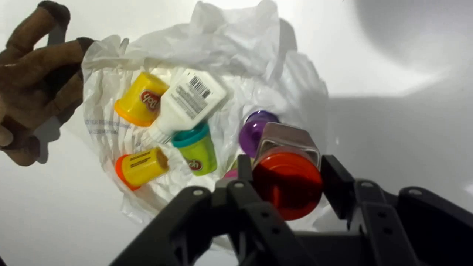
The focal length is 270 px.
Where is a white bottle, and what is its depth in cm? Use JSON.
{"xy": [196, 93], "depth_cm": 31.9}
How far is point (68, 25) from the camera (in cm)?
36.3
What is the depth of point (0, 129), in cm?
33.8
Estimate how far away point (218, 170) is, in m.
0.364
